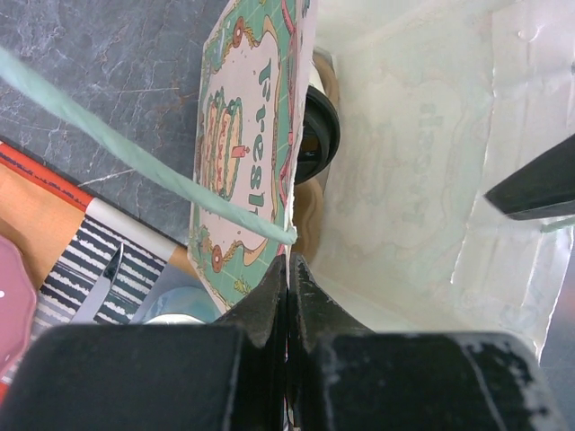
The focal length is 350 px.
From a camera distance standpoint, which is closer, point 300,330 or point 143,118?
point 300,330

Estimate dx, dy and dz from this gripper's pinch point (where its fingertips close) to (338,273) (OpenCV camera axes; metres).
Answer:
(0.041, 0.030, 0.154)

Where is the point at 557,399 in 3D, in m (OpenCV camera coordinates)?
(0.362, 0.250, 0.477)

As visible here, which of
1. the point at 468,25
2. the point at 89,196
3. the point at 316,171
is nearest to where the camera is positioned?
the point at 468,25

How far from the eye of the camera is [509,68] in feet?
0.633

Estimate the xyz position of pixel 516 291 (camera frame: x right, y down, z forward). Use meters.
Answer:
(0.110, 0.037, 0.171)

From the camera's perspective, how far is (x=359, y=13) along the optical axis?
0.860ft

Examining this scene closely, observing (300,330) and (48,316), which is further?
(48,316)

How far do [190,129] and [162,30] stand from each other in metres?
0.103

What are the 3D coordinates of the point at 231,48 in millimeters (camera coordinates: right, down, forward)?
(-40, -111, 231)

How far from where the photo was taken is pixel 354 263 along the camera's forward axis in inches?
11.37

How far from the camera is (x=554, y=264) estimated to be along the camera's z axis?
161 millimetres

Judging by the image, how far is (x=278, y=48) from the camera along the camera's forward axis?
157 millimetres

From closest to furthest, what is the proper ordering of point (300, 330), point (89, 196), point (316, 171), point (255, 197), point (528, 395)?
point (528, 395) < point (300, 330) < point (255, 197) < point (316, 171) < point (89, 196)

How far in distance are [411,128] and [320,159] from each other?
69 millimetres

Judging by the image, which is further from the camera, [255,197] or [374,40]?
[374,40]

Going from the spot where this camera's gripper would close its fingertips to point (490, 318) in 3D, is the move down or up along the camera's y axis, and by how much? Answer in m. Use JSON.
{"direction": "down", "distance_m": 0.033}

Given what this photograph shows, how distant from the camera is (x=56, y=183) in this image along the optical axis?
1.097ft

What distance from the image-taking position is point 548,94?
0.175 m

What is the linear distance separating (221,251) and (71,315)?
24.3 centimetres

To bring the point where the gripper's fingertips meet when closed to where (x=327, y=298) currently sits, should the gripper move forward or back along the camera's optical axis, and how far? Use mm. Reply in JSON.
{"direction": "back", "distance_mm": 53}

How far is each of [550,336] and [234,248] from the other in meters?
0.486

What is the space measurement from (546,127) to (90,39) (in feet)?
1.280

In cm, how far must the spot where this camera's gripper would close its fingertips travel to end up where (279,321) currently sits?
6.8

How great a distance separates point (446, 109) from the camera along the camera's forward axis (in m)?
0.231

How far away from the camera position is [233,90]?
0.220 meters

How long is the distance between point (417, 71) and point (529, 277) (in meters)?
0.157
